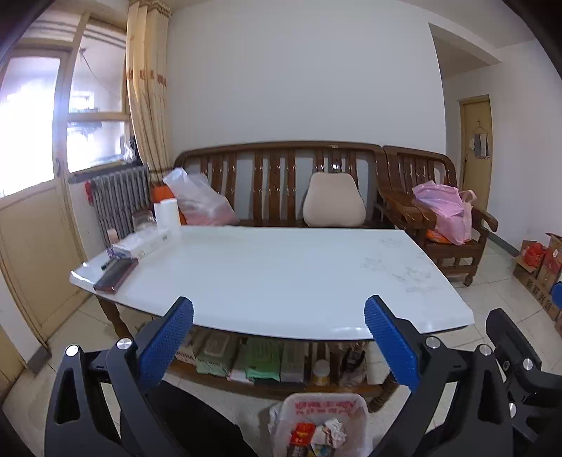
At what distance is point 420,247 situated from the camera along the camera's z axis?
97.7 cm

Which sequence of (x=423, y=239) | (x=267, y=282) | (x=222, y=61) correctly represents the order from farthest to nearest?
(x=222, y=61) > (x=423, y=239) > (x=267, y=282)

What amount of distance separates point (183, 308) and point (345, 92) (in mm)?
1732

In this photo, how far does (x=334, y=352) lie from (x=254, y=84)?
68.80 inches

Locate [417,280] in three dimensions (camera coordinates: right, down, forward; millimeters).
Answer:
(317, 98, 410)

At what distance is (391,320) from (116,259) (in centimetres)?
69.4

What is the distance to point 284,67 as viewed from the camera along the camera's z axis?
1271 mm

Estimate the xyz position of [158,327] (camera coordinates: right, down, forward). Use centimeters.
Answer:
(-5.2, 3.9, 7.7)

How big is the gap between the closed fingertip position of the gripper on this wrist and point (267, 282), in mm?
327

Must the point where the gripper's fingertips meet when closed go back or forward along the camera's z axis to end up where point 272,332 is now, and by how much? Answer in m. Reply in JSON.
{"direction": "forward", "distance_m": 0.194}

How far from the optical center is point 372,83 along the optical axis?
4.046 feet

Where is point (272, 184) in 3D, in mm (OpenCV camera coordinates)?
(-43, -380, 1543)

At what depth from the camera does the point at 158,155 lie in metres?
1.38

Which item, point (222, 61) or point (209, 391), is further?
point (222, 61)

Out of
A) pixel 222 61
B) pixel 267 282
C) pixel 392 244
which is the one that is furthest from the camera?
pixel 222 61

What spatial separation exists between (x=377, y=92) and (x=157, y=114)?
1.71 meters

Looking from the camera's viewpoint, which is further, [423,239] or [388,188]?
[388,188]

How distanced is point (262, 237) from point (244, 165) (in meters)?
1.07

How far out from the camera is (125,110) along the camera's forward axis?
1.27 m

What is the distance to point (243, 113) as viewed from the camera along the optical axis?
1451mm

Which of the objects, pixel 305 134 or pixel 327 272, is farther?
pixel 305 134

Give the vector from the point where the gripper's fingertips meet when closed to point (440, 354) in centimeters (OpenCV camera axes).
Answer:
(5.9, 0.8, -7.8)

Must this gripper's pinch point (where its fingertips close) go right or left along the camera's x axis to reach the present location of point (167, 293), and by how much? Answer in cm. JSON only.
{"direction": "left", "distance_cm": 23.6}

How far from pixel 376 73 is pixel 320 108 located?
587 mm

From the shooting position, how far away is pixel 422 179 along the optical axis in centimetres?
138.0

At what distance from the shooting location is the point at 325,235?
2.265 ft

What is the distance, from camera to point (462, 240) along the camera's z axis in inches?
35.48
